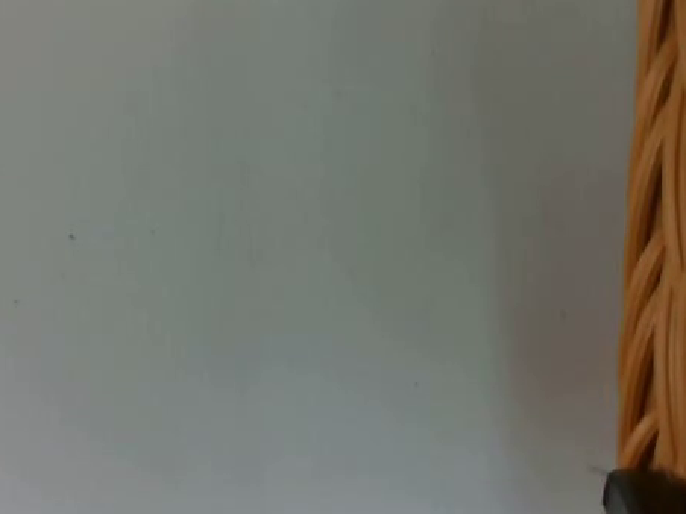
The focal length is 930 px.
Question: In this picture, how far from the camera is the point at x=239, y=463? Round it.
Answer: The distance between the lens and the point at x=239, y=463 is 24 cm.

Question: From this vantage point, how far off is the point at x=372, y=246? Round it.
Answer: Seen from the camera, the point at x=372, y=246 lies at a depth of 25 cm.

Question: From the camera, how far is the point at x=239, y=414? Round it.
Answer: The range from the camera to the point at x=239, y=414 is 24 cm.

